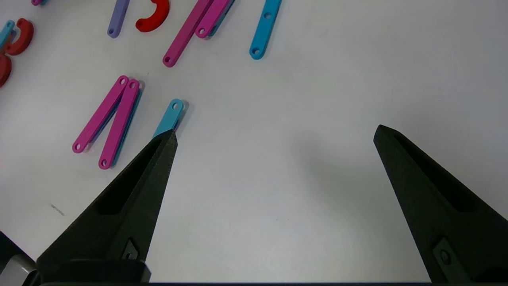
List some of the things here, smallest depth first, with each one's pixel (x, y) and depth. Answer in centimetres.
1. blue plastic strip: [262, 36]; 31.9 cm
2. blue plastic strip: [170, 120]; 32.6 cm
3. magenta plastic strip: [212, 22]; 33.9 cm
4. magenta plastic strip: [121, 119]; 34.9 cm
5. magenta plastic strip: [183, 37]; 35.4 cm
6. magenta plastic strip: [102, 114]; 36.2 cm
7. red curved plastic piece: [149, 24]; 38.3 cm
8. red curved plastic piece: [26, 28]; 46.6 cm

